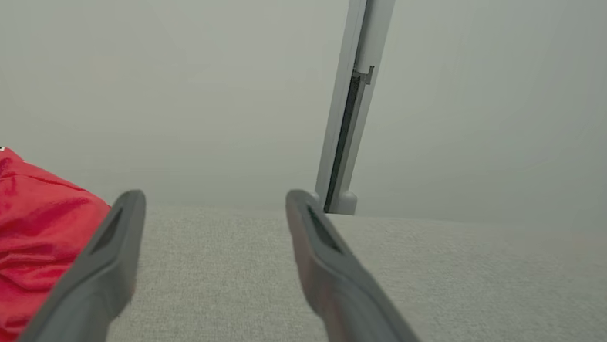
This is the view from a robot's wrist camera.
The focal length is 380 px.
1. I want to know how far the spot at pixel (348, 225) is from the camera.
474 mm.
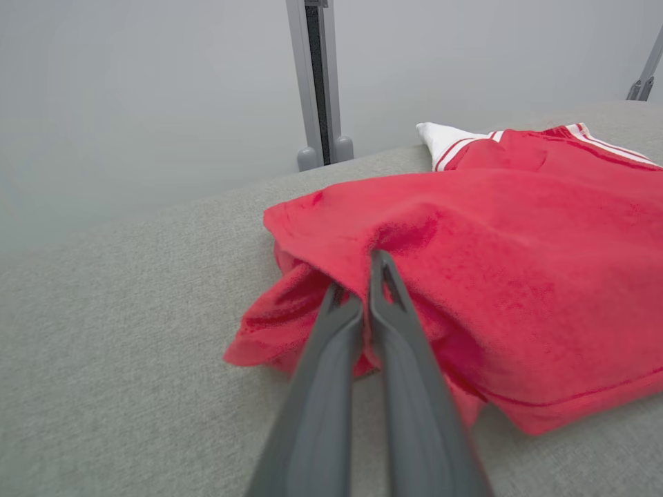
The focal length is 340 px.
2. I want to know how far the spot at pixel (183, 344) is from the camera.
197 mm.
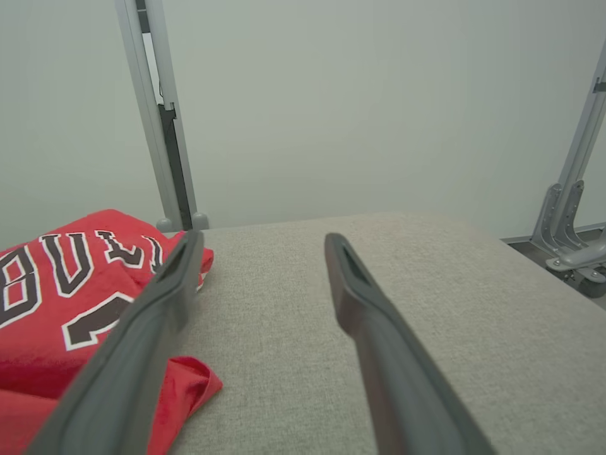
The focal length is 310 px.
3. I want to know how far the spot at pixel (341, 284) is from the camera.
92 mm.
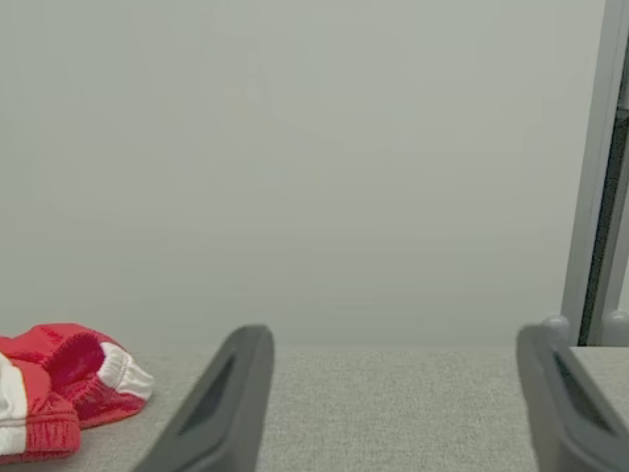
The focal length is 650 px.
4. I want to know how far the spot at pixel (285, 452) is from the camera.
327 mm.
